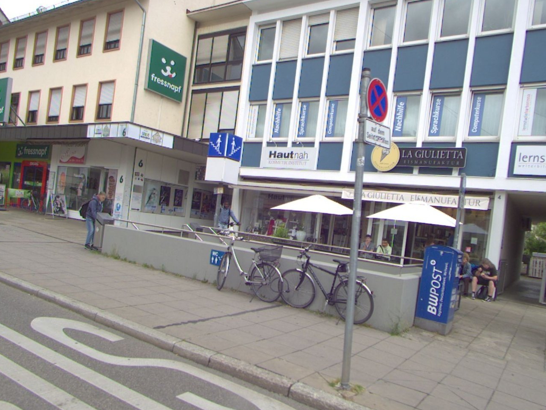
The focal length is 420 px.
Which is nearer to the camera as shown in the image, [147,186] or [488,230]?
[488,230]

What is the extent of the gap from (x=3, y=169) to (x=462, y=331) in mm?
25122

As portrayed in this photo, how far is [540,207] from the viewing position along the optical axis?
1500cm

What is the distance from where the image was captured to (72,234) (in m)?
14.0

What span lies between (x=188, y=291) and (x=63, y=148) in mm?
15083

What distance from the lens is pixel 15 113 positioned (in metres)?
20.7

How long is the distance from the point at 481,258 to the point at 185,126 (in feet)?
44.5

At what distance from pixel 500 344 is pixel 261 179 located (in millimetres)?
11962

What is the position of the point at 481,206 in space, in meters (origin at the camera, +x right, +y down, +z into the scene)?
(5.87, 0.04, 11.82)

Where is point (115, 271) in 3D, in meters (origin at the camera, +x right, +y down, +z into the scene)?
(-3.24, 1.32, 8.59)

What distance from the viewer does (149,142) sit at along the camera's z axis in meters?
14.9

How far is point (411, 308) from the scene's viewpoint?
266 inches

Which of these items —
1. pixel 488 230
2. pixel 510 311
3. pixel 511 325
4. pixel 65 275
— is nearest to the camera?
pixel 65 275

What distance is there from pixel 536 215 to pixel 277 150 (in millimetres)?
11891

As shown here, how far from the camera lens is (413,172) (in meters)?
13.7

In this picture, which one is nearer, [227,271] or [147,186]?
[227,271]

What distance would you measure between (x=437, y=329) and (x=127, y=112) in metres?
15.3

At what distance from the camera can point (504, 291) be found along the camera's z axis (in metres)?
13.7

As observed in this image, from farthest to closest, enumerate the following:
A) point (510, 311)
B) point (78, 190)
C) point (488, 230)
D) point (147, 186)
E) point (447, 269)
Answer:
point (78, 190) → point (147, 186) → point (488, 230) → point (510, 311) → point (447, 269)

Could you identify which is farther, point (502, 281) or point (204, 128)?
point (204, 128)

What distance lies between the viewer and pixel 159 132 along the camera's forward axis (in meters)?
18.7

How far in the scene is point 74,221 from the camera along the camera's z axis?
58.6 feet

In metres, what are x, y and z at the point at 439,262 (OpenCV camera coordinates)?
(2.79, 0.93, 7.00)
